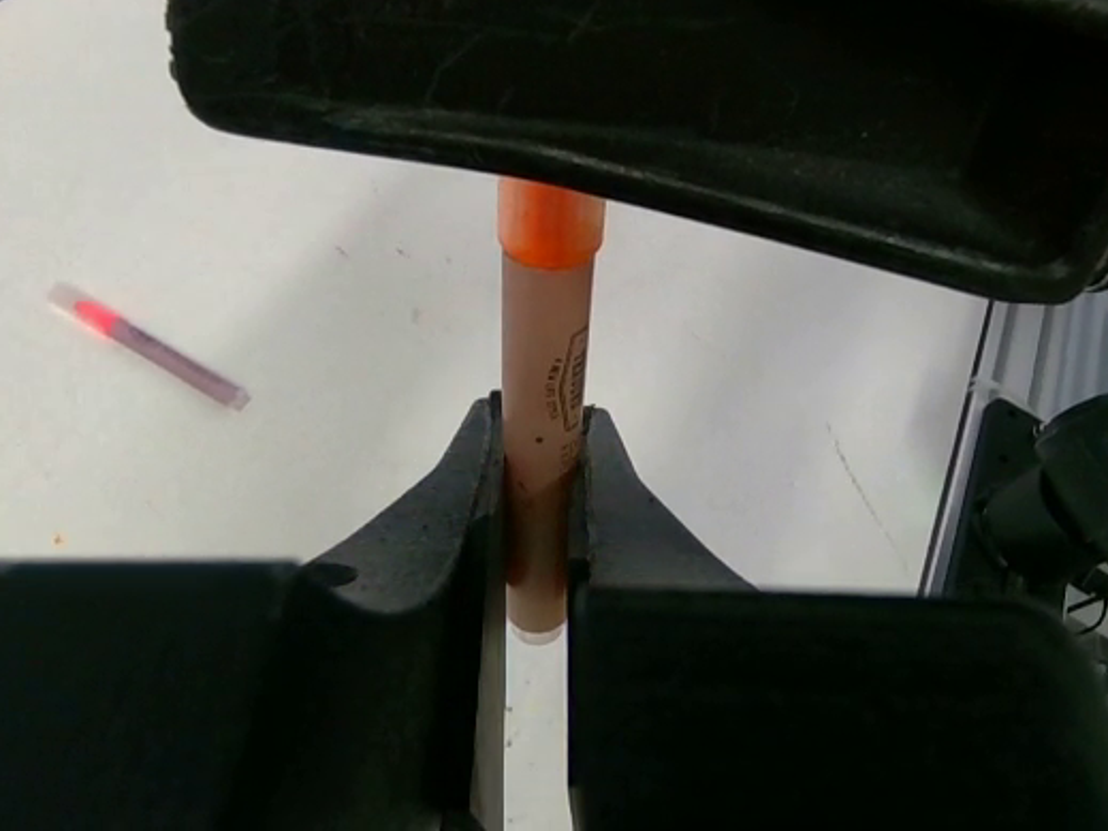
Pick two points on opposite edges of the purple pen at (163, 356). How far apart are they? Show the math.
Real size: about 12.4 cm
Opposite edges: (54, 290), (244, 405)
Apparent size = sqrt((244 - 54)^2 + (405 - 290)^2) = 222 px
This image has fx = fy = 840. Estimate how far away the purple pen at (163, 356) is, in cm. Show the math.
Distance from the camera = focal length * real size / apparent size = 840 * 12.4 / 222 = 46.9 cm
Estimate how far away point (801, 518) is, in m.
0.50
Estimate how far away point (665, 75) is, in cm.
7.0
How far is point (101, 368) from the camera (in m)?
0.44
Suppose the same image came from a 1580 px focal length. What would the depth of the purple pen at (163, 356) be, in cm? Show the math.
Distance from the camera = focal length * real size / apparent size = 1580 * 12.4 / 222 = 88.3 cm
